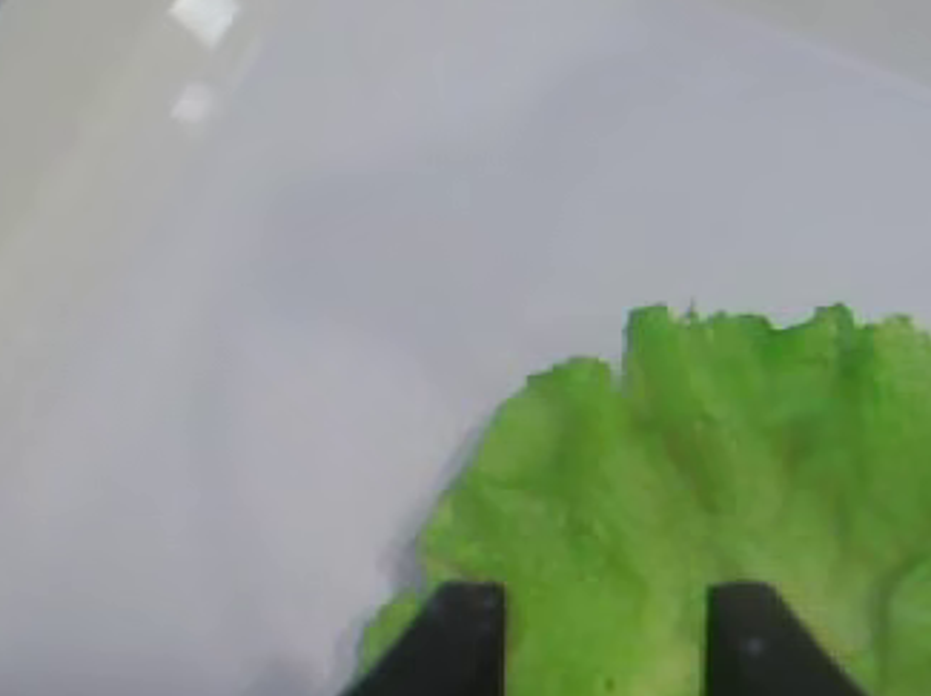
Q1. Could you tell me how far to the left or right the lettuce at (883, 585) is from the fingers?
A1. Right by 41 mm.

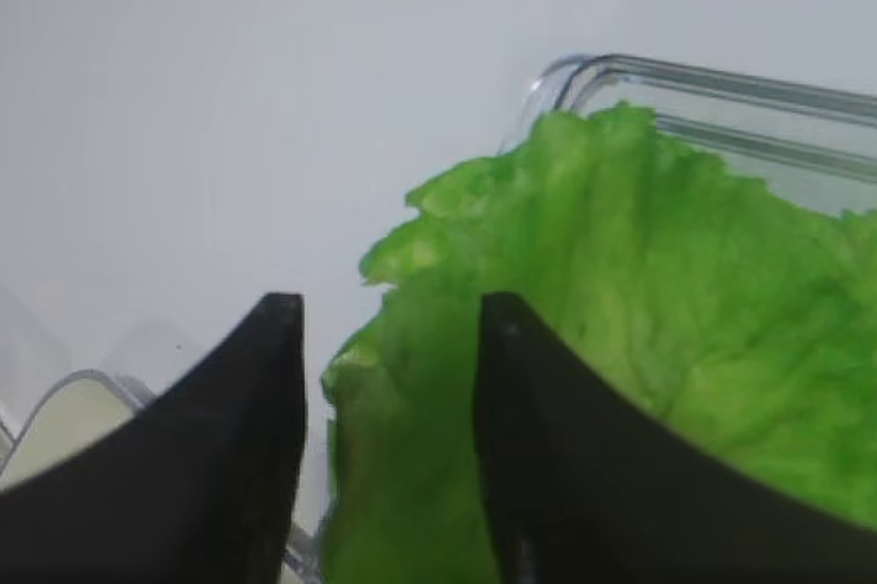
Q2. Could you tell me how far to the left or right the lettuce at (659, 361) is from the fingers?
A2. Right by 51 mm.

